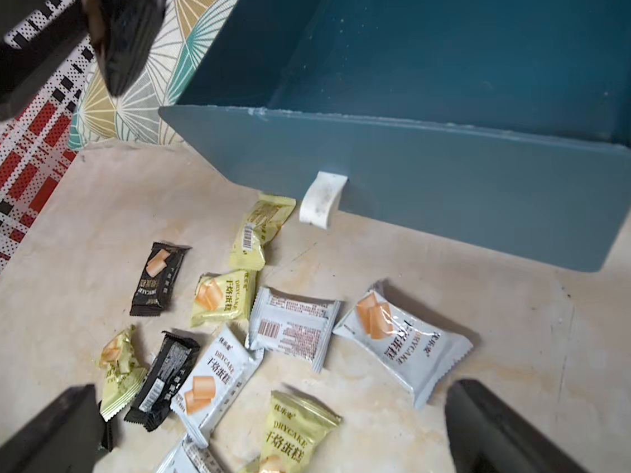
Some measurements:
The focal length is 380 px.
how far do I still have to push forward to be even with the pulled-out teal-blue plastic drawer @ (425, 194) Roughly 6.2cm.
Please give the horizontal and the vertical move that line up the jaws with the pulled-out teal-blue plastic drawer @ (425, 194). Right 5.7cm; up 2.8cm.
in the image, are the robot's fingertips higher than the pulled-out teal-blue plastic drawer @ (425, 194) No.
